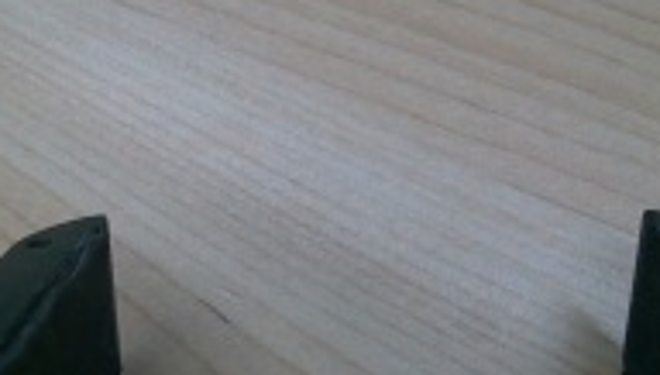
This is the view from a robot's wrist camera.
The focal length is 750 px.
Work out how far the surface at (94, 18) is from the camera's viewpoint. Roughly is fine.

136 millimetres

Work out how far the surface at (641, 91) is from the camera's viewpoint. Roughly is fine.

130 millimetres

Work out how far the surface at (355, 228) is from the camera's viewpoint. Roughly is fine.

115 millimetres

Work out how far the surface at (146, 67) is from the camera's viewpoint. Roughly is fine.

131 millimetres

